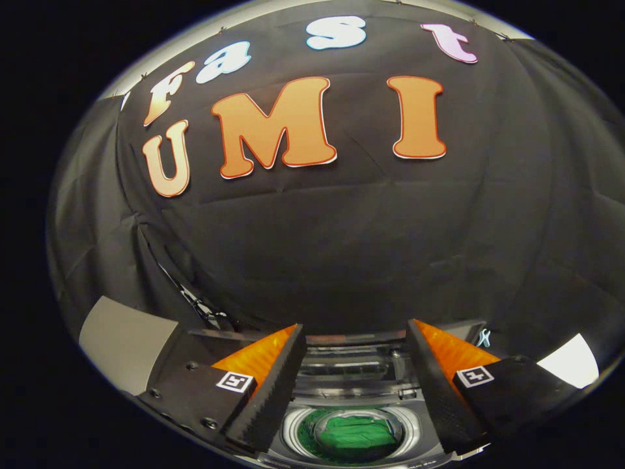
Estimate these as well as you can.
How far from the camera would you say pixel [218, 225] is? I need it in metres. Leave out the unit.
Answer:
0.778
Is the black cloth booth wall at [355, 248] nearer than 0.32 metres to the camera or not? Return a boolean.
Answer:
false
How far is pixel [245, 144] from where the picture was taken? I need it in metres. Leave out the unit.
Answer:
0.599
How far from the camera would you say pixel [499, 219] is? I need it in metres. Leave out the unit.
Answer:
0.537
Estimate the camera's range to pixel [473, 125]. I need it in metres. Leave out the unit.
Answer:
0.433
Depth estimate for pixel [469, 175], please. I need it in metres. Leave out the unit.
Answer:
0.513
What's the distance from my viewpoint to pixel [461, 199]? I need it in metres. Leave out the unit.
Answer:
0.554
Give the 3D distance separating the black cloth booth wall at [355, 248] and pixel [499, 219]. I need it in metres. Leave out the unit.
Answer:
0.548
